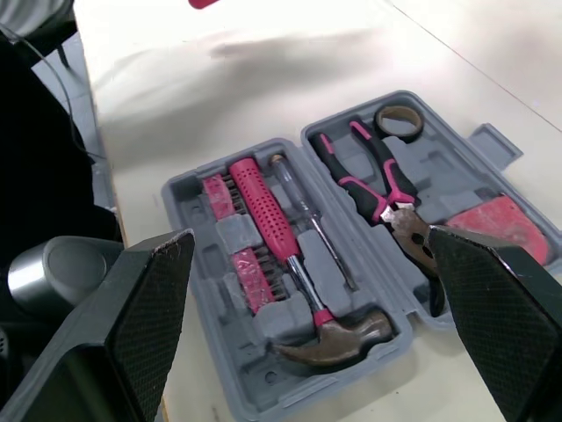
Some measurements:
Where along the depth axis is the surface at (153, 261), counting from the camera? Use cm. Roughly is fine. Roughly 7 centimeters from the viewpoint.
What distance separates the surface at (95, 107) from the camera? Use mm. I'd estimate 392 millimeters.
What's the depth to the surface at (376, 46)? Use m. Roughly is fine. 0.40 meters, roughly.
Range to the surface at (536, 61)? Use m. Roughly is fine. The depth is 0.36 meters.
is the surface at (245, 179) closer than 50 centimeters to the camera Yes.
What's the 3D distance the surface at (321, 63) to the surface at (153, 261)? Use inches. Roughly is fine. roughly 15 inches
